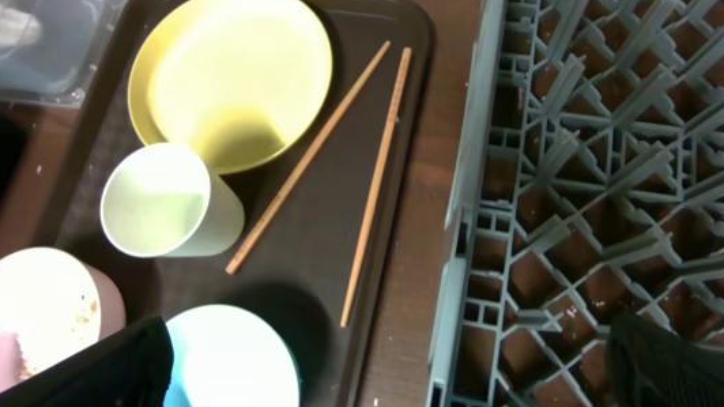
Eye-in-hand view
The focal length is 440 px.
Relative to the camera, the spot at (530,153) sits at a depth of 34.3 centimetres.
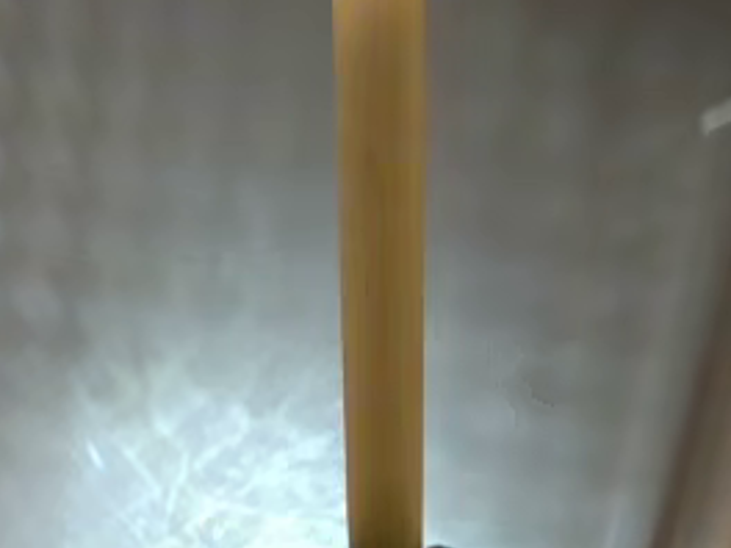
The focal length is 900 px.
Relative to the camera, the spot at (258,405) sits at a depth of 22.1 centimetres.
